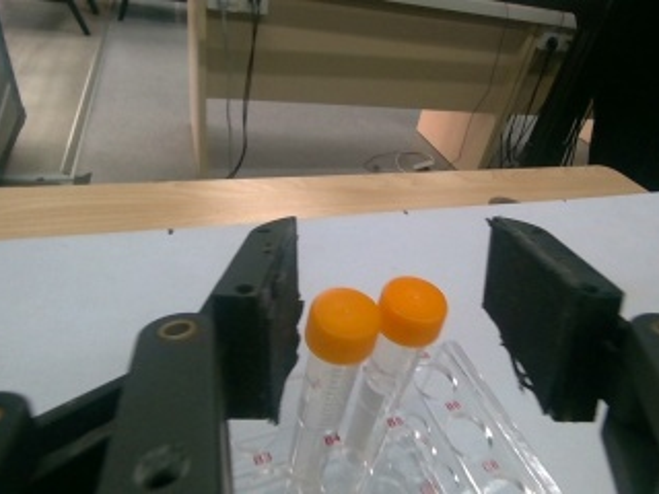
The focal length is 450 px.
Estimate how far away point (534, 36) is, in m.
1.588
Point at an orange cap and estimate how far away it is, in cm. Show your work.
Pixel: (342, 324)
Endpoints: (331, 363), (353, 292)
Span in pixels = sqrt((353 - 331)^2 + (363 - 292)^2) = 74 px
Physical span: about 2.1 cm
Depth = focal length * physical span / span in pixels = 450 * 2.1 / 74 = 12.8 cm
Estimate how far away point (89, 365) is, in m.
0.232
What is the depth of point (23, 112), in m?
1.643
